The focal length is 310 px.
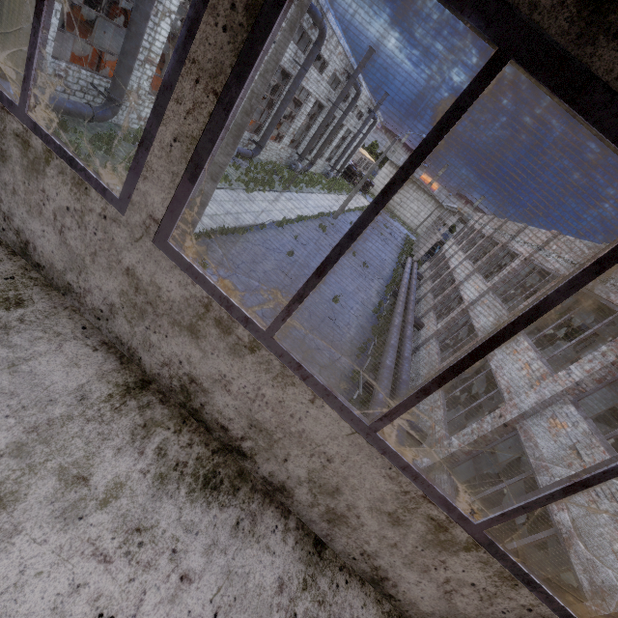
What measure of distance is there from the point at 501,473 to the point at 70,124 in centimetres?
2221

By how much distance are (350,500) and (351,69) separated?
124 ft

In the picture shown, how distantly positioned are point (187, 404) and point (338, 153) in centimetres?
5017

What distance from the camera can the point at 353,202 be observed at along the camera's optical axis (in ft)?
153

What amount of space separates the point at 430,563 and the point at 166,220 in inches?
91.6

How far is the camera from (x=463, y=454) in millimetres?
8383

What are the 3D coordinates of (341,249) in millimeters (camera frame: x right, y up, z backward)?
(138, 254, -1319)

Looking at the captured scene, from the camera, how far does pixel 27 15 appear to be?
10227mm

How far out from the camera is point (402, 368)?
1311cm

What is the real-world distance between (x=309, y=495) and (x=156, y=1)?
744 inches

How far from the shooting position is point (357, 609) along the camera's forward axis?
5.85ft

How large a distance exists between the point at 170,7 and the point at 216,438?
18.9 meters

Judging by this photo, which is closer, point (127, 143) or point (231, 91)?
point (231, 91)

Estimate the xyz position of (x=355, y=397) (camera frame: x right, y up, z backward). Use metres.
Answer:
(1.73, -3.26, -11.41)

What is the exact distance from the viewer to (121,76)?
12734 mm

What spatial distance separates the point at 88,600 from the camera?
1.20 metres

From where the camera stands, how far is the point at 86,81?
42.6ft

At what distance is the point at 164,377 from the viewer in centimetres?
194

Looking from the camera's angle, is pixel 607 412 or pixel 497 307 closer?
pixel 497 307

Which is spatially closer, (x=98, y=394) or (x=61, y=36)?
(x=98, y=394)

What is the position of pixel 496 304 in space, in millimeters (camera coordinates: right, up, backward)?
(8167, 189, -13438)

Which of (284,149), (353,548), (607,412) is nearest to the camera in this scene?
(353,548)

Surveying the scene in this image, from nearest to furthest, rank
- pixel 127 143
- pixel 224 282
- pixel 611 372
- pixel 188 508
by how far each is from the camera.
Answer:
pixel 188 508 < pixel 611 372 < pixel 224 282 < pixel 127 143
